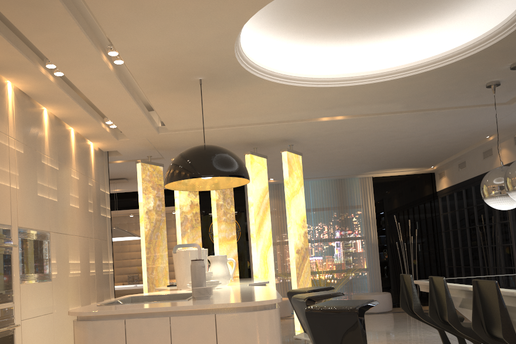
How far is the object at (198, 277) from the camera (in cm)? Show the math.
Edge pixels: (193, 259), (195, 296)
Actual size ≈ 20.2 cm
Apparent size = √((195 − 193)² + (296 − 259)²) = 37 px
Focal length ≈ 520 px
Depth = focal length × actual size ÷ apparent size = 520 × 20.2 ÷ 37 = 283.9 cm
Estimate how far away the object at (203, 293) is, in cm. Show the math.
Edge pixels: (192, 293), (212, 291)
Actual size ≈ 10.9 cm
Apparent size = √((212 − 192)² + (293 − 291)²) = 20 px
Depth = focal length × actual size ÷ apparent size = 520 × 10.9 ÷ 20 = 283.4 cm
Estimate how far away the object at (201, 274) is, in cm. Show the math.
Edge pixels: (202, 259), (200, 286)
Actual size ≈ 15.4 cm
Apparent size = √((202 − 200)² + (286 − 259)²) = 27 px
Depth = focal length × actual size ÷ apparent size = 520 × 15.4 ÷ 27 = 296.6 cm
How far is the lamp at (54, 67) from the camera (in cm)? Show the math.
Edge pixels: (44, 59), (62, 76)
Actual size ≈ 19.2 cm
Apparent size = √((62 − 44)² + (76 − 59)²) = 25 px
Depth = focal length × actual size ÷ apparent size = 520 × 19.2 ÷ 25 = 399.4 cm
